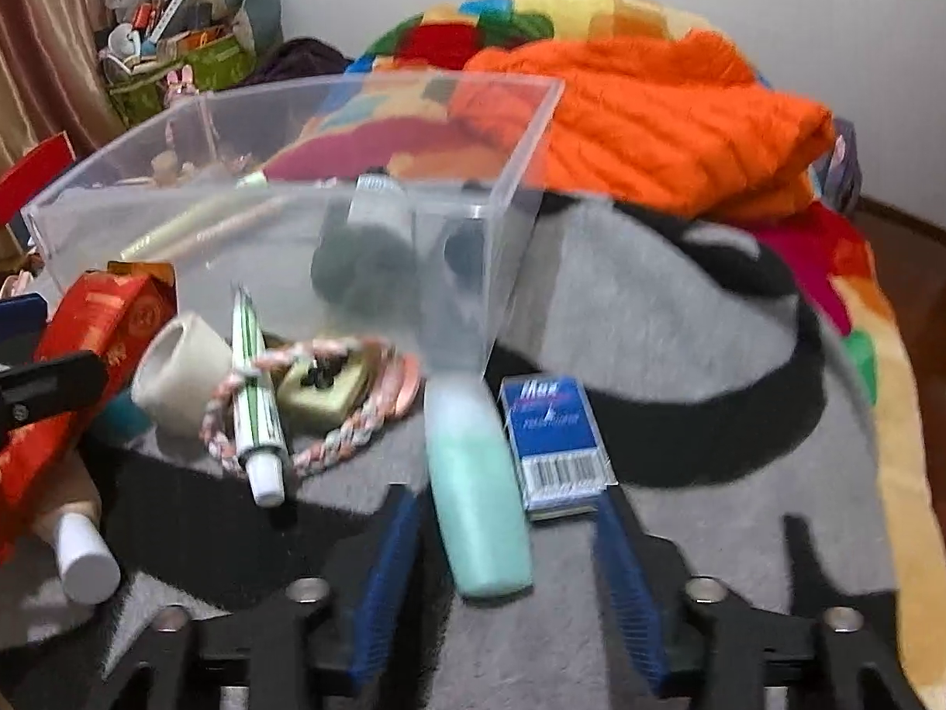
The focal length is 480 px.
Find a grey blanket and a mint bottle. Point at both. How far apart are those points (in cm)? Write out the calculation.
Grey blanket: at (706, 362), depth: about 17.9 cm
Mint bottle: at (477, 495), depth: about 12.7 cm
Gap in the image plane: about 9.6 cm
Depth gap = 17.9 - 12.7 = 5.2 cm
Straight-line distance = sqrt(gap in the image plane^2 + depth gap^2) = sqrt(9.6^2 + 5.2^2) = 10.9 cm
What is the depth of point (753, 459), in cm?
15.0
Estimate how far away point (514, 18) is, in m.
0.694
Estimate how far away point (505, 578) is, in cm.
11.6
